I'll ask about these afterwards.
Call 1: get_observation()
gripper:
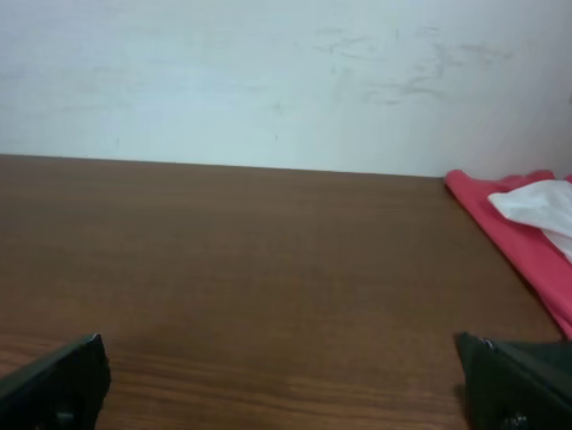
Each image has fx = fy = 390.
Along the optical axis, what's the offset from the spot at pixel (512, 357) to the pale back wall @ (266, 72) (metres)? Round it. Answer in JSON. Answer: {"answer_m": 0.49}
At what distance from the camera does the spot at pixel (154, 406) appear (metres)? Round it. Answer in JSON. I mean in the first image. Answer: {"answer_m": 0.27}
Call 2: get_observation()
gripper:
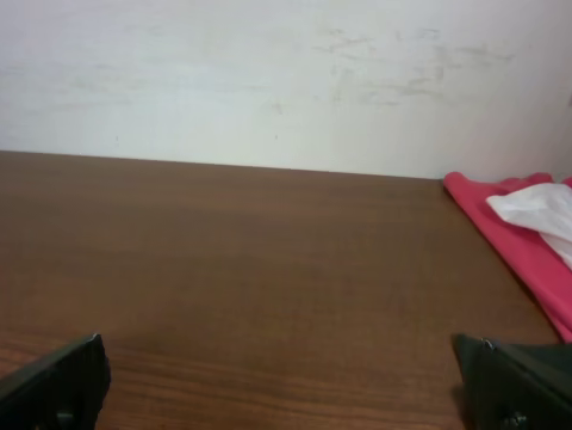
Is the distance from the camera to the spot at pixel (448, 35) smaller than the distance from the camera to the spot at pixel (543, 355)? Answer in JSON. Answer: {"answer": false}
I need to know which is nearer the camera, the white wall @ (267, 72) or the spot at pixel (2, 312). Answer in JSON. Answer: {"answer": "spot at pixel (2, 312)"}
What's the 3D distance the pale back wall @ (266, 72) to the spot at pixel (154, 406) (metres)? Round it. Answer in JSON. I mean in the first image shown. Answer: {"answer_m": 0.46}
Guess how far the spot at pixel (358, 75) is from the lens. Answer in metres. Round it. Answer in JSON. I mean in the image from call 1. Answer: {"answer_m": 0.56}
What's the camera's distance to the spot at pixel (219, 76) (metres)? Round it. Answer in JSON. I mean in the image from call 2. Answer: {"answer_m": 0.58}
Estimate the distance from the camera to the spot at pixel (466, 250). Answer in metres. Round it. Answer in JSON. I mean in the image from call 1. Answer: {"answer_m": 0.44}
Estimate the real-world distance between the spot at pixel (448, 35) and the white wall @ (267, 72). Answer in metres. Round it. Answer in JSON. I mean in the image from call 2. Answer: {"answer_m": 0.25}
